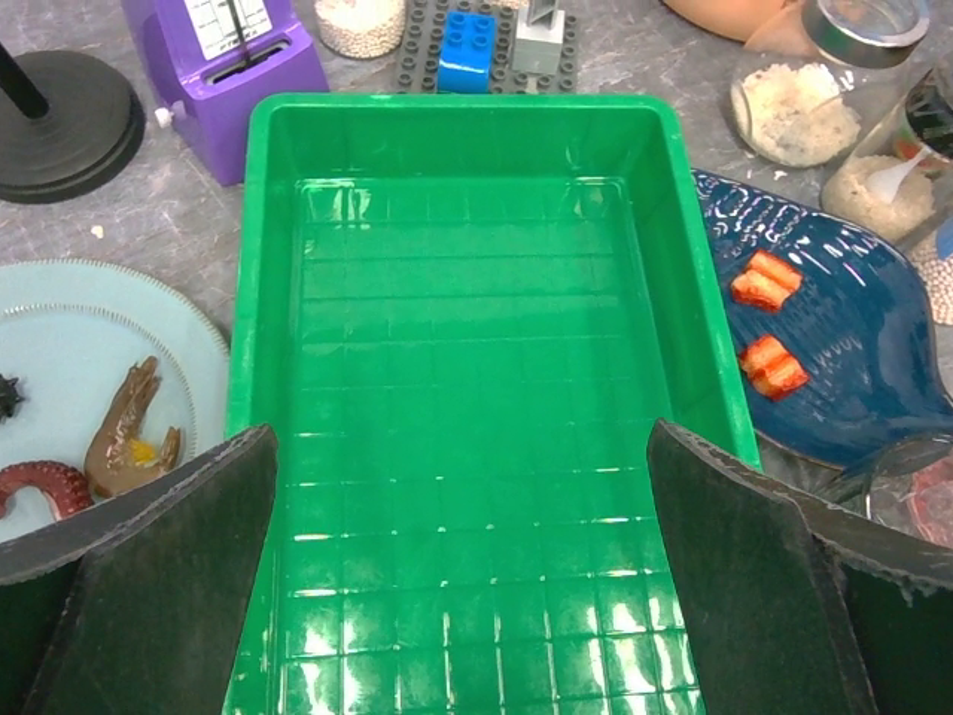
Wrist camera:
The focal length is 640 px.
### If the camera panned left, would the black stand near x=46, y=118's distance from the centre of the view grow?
no

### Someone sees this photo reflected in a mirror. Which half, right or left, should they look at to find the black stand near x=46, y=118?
right

